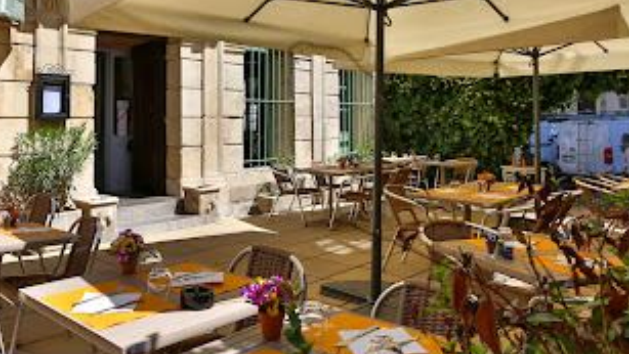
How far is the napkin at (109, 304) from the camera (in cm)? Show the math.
Edge pixels: (73, 307), (139, 301)
Real size ≈ 33.3 cm
Size in pixels = √((139 - 73)² + (307 - 301)²) = 66 px
Focal length ≈ 570 px
Depth = focal length · real size / size in pixels = 570 · 33.3 / 66 = 287.6 cm
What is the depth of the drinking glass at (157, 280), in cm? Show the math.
Edge pixels: (160, 267), (160, 297)
Real size ≈ 16.5 cm
Size in pixels = 297 - 267 = 30 px
Depth = focal length · real size / size in pixels = 570 · 16.5 / 30 = 313.5 cm
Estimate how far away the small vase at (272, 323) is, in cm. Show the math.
Edge pixels: (270, 308), (270, 342)
Real size ≈ 14.0 cm
Size in pixels = 342 - 308 = 34 px
Depth = focal length · real size / size in pixels = 570 · 14.0 / 34 = 234.7 cm
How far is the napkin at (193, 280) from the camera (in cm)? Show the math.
Edge pixels: (169, 280), (224, 276)
Real size ≈ 31.5 cm
Size in pixels = √((224 - 169)² + (280 - 276)²) = 55 px
Depth = focal length · real size / size in pixels = 570 · 31.5 / 55 = 326.5 cm
